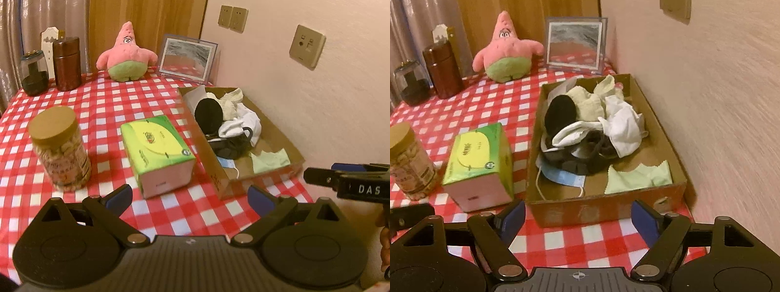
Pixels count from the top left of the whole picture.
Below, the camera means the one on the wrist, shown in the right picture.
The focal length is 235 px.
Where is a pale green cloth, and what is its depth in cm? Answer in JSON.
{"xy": [641, 178], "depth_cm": 35.1}
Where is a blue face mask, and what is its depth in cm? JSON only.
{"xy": [563, 178], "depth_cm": 39.2}
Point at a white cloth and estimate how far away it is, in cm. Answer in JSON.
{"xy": [623, 131], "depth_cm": 39.7}
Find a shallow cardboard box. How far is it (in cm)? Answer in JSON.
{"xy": [604, 209], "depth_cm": 30.4}
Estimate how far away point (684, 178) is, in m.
0.289
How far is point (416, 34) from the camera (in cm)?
135.3
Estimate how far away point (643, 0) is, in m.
0.358
